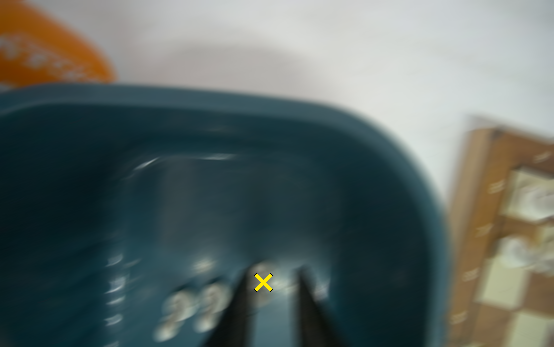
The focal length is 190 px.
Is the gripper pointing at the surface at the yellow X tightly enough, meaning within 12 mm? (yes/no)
No

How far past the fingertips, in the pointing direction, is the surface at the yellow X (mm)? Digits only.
16

